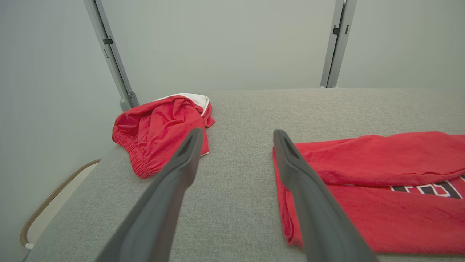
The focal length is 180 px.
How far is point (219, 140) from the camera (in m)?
0.317
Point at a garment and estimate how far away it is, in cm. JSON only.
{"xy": [152, 127], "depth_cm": 30.4}
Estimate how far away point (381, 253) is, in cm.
17.0
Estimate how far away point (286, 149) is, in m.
0.090
